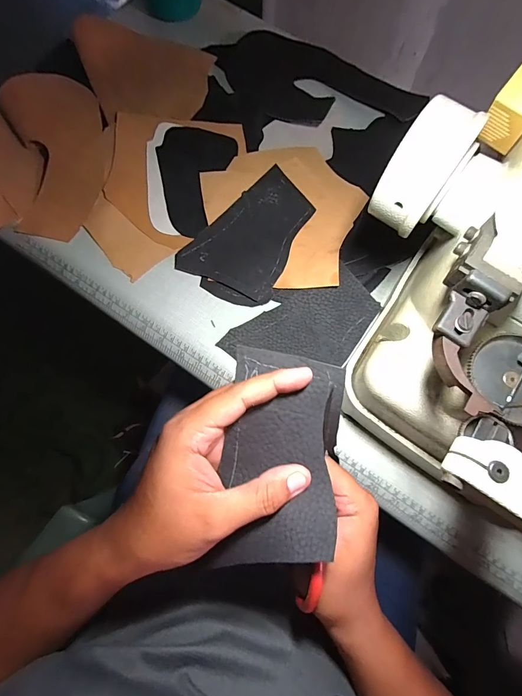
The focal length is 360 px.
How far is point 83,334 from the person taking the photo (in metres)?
0.658

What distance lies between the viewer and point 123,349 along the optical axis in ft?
2.405

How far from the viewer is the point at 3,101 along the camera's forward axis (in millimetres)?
463

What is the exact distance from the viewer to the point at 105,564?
0.230 meters

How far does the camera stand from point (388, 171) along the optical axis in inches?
9.10

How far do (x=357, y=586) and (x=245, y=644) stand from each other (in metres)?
0.104

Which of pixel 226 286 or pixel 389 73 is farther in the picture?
pixel 389 73

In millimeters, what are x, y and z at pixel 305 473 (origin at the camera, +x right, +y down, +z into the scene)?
(31, 87, 243)

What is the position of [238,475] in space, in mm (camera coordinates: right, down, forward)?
(-16, 93, 257)

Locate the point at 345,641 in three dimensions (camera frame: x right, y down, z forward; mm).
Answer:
(65, 226, 268)

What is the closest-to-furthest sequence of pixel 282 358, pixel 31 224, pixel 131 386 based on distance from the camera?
pixel 282 358 → pixel 31 224 → pixel 131 386

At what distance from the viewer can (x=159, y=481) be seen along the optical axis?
0.218 meters

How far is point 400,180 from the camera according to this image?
0.758ft

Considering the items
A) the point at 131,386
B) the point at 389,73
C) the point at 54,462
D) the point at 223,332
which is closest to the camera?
the point at 223,332

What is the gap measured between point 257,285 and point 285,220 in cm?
8.8

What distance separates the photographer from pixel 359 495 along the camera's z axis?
0.278 m

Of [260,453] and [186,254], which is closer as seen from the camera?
[260,453]

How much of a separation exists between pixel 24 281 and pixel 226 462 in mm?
458

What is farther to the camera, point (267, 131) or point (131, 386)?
point (131, 386)

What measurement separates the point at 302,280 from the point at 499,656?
1.160 meters

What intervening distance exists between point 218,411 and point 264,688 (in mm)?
221

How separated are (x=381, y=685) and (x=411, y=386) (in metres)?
0.231

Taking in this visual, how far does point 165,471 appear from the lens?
21.8cm
